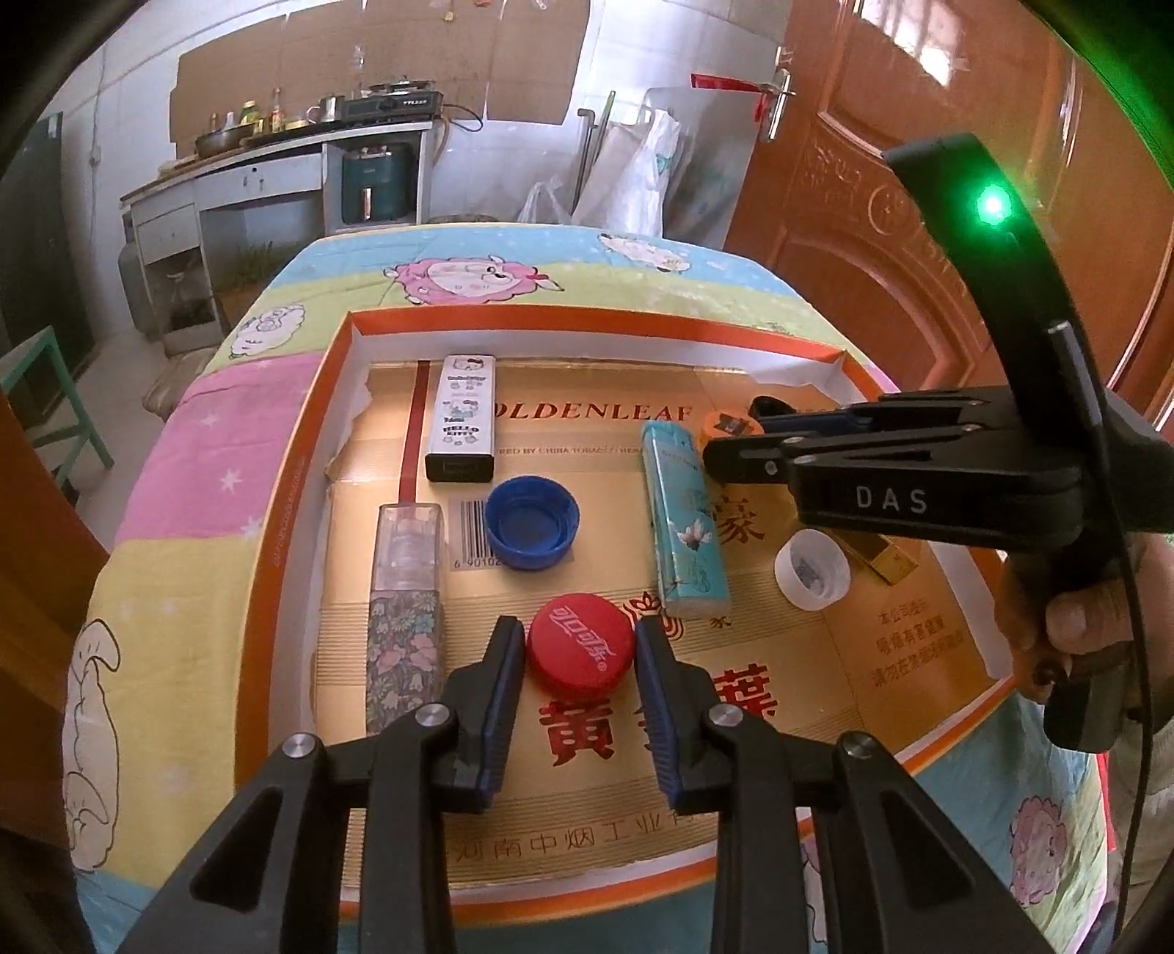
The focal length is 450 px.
If you swept your gaze across the photo from one side edge to the other, which edge, right or left, should you start from to reach the white cap @ [813, 574] as early as possible?
right

A cursor meant for the red cap @ [580, 647] was placed on the white cap @ [813, 574] by mistake. Which direction, as seen in this photo, corrects it: right or left?
left

